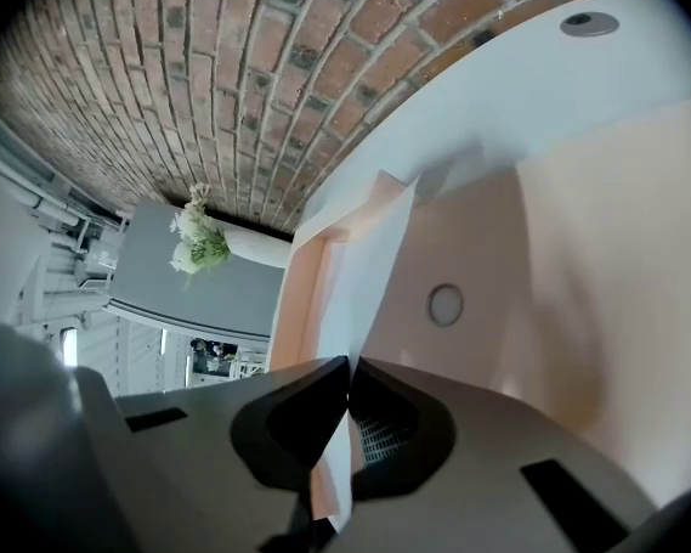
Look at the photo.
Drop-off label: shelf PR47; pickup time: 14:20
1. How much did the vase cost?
Can't tell from the photo.
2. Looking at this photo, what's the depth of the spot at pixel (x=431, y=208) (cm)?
About 14 cm
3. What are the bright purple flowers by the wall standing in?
The flowers are white, not purple; they're in a white vase.
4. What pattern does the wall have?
Rows of reddish-brown bricks
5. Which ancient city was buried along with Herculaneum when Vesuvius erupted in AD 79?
Pompeii
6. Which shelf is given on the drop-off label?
The drop-off label gives shelf PR47.
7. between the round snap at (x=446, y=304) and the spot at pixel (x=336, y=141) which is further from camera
The spot at pixel (x=336, y=141)
